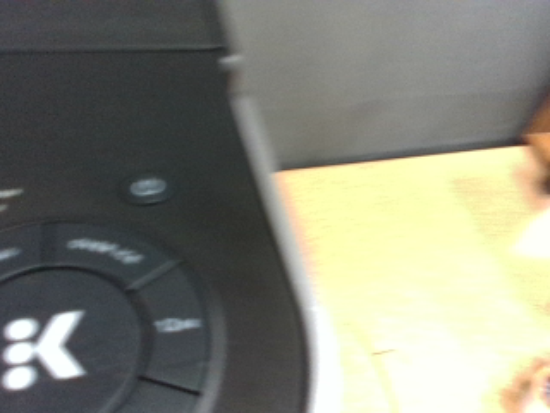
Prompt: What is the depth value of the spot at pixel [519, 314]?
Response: About 52.2cm from the camera.

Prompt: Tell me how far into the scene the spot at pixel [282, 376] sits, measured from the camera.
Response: Approximately 11.1cm.

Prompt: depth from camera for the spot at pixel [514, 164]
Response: That's 67.6cm.

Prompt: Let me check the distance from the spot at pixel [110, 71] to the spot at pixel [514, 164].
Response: About 61.6cm.

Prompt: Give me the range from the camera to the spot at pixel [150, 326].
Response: Approximately 11.2cm.

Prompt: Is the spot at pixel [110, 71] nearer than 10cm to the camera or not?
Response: Nope.

